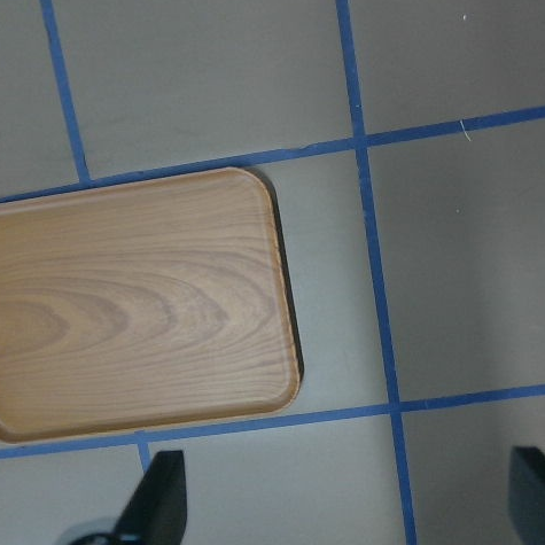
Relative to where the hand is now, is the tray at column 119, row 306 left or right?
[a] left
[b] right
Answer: a
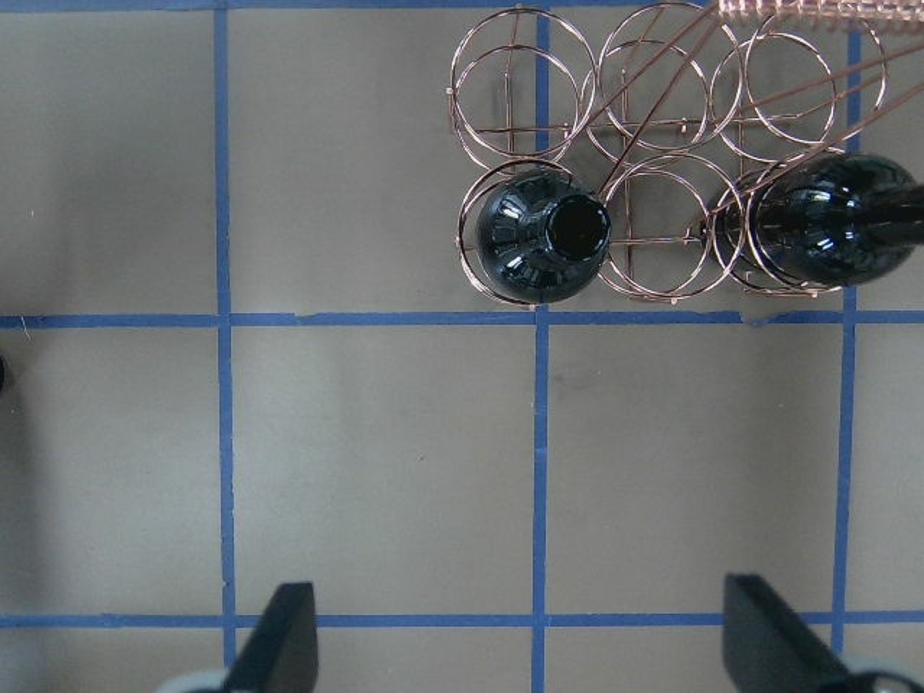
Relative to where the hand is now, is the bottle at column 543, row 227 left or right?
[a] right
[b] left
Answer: a
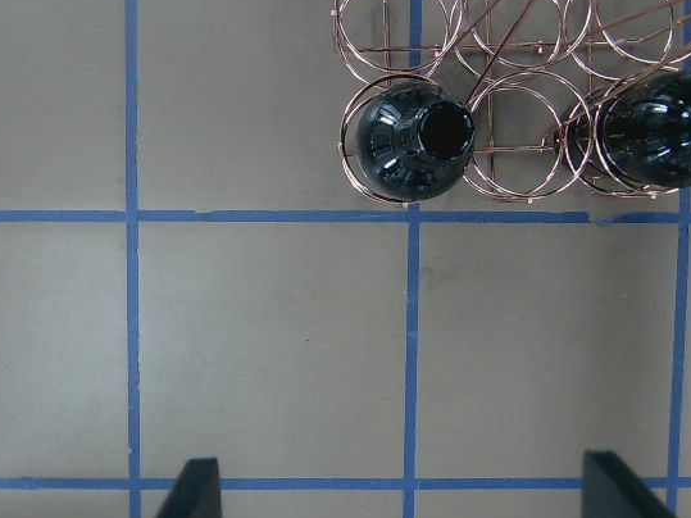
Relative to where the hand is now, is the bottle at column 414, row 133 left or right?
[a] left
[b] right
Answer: b
